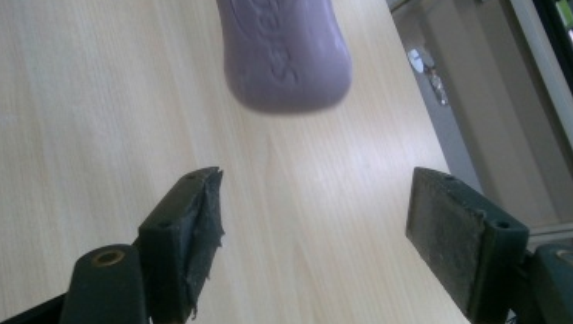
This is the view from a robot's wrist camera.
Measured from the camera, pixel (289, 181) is 10.5 in away.
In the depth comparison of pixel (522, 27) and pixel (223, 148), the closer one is pixel (223, 148).
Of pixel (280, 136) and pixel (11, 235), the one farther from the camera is pixel (280, 136).
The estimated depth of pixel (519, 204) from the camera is 41.6 in.
